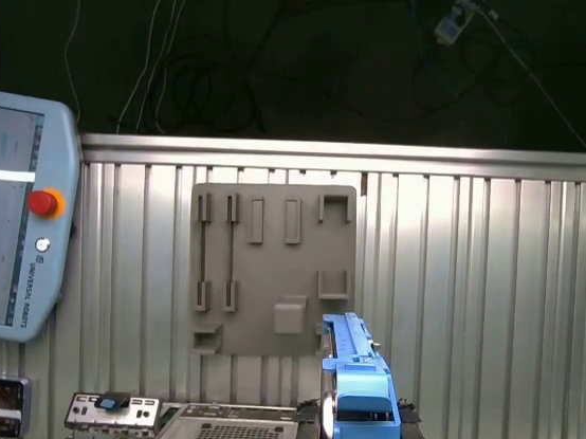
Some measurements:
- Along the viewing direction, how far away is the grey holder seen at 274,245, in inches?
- around 20.8in
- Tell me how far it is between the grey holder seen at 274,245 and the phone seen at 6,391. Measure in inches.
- around 15.4in
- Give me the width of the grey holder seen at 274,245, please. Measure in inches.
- around 8.1in
